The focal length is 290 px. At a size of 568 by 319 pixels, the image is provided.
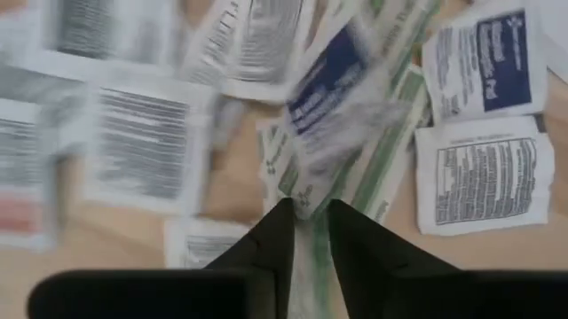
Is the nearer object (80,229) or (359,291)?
(359,291)

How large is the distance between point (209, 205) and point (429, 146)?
3.73 inches

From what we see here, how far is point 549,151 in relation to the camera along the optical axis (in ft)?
0.395

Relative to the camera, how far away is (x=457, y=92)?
0.383 ft

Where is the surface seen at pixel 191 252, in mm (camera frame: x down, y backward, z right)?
(40, -123, -40)

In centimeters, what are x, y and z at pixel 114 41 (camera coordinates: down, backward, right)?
(-4.6, -11.1, -6.6)

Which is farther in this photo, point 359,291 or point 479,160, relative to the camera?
point 479,160

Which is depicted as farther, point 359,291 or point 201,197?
point 201,197

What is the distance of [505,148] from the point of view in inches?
4.70

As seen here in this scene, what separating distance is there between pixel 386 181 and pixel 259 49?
0.075m

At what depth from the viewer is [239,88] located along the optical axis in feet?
0.378

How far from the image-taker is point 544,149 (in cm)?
12.0

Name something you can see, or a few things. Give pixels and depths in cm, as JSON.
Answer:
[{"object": "packet", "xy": [333, 111], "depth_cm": 11.7}]

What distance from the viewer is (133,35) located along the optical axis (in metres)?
0.111

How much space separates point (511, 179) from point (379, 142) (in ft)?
0.195

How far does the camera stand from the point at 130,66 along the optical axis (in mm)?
112

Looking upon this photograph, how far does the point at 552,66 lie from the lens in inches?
4.62

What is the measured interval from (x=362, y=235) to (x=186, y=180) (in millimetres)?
75
